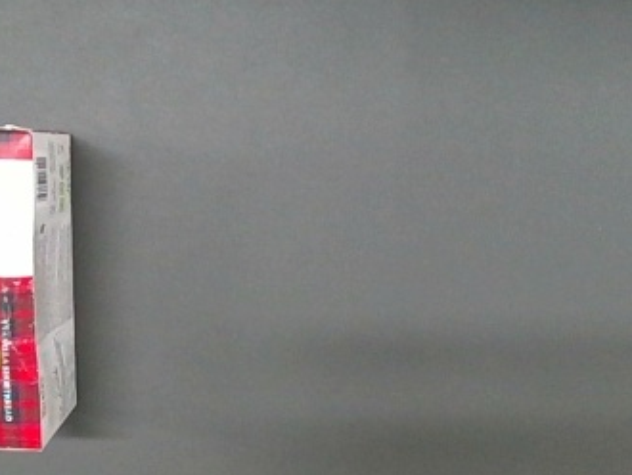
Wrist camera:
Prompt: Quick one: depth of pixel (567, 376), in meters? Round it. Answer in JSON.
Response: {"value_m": 0.58}

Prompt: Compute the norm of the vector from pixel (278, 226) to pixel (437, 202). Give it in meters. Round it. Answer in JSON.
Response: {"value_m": 0.12}

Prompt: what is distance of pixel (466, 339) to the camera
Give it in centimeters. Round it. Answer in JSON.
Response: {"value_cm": 57}

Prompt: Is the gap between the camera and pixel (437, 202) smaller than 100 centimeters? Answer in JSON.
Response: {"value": true}

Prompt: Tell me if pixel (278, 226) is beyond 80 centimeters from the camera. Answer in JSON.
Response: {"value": false}

